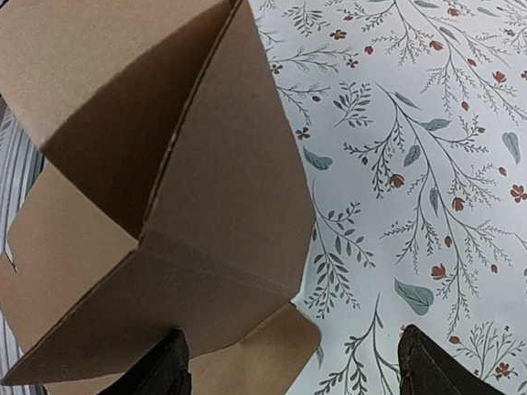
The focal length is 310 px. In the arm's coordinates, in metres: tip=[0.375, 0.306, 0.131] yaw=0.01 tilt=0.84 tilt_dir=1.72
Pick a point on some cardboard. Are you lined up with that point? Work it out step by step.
Cardboard: pixel (166, 217)
Going straight down, the gripper lands at: (318, 326)
Error right in the picture ≈ -0.020 m
Error up in the picture ≈ 0.031 m
Picture right, in the arm's axes = (cos(yaw), sin(yaw)) = (cos(0.01), sin(0.01)) = (1.000, 0.010)
Picture up, in the arm's axes = (-sin(yaw), cos(yaw)) = (-0.010, 1.000)
Move = error right × picture right + error up × picture up = -0.020 × (1.000, 0.010) + 0.031 × (-0.010, 1.000) = (-0.020, 0.031) m
Target = tip + move = (0.375, 0.306) + (-0.020, 0.031) = (0.355, 0.337) m
Distance to move = √((-0.020)² + 0.031²) = 0.037 m
Lined up (within 0.02 m)? 0.037 ≥ 0.02, so no
